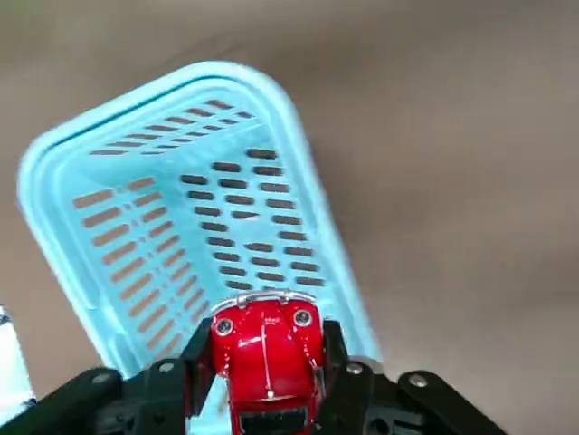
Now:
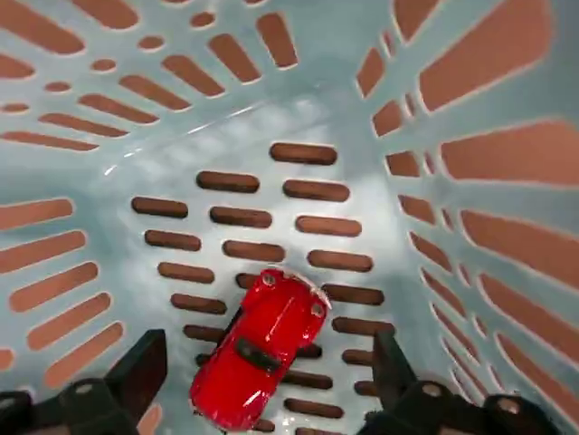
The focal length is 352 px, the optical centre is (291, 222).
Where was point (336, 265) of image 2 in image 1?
[288, 207]
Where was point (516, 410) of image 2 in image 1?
on the gripper
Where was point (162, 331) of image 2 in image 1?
on the gripper
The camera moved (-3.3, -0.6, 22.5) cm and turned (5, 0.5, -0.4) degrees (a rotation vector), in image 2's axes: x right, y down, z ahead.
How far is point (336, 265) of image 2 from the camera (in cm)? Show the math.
In image 1: (288, 207)
Lens distortion: small
Without the rotation = (288, 207) rotated by (-5, -0.5, 0.4) degrees = (285, 238)
Shift in x = 285 - 336 = -51 px
Pixels from centre = 285 - 291 = -6 px
Depth = (focal length * move right - pixels from centre * move ahead) / shift = (352 * (-3.3) - (-6) * 22.5) / (-51) = (-1161.6 - (-135)) / (-51) = -1026.6 / (-51) = 20.1 cm
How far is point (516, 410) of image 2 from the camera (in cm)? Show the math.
In image 1: it moves with the camera, so can't triangulate
Estimated depth ≈ 8.7 cm
